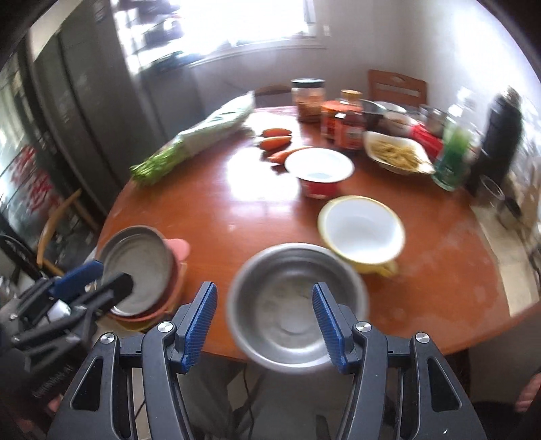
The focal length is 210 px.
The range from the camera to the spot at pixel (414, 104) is 35 inches.
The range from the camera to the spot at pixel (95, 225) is 35 inches.
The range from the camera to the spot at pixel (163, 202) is 16 inches.
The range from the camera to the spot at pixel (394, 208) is 13 inches.
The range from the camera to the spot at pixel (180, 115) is 41 inches.
